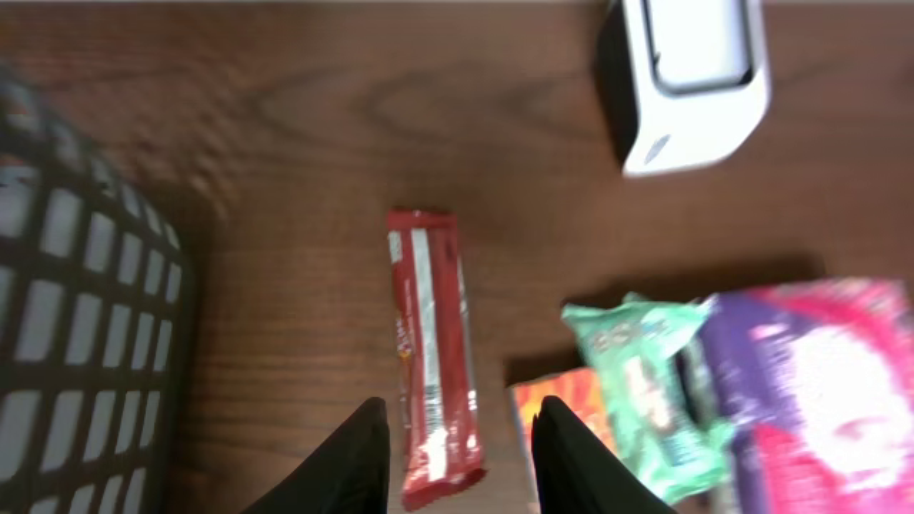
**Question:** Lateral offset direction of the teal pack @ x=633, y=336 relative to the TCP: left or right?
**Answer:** right

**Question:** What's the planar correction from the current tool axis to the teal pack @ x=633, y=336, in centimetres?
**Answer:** right 9.9 centimetres, down 8.4 centimetres

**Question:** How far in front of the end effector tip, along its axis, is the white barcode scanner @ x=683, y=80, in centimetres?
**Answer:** 23.7 centimetres

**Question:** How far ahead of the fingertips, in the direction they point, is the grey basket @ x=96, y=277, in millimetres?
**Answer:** 97 millimetres

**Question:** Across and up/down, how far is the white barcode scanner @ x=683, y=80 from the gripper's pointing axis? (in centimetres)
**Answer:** right 13.9 centimetres, up 4.5 centimetres

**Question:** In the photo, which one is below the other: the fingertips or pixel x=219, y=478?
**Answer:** pixel x=219, y=478

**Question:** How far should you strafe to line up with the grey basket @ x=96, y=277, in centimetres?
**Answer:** left 15.1 centimetres

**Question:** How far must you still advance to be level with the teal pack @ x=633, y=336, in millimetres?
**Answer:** 146 millimetres

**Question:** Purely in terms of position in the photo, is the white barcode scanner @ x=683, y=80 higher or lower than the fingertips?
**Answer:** higher

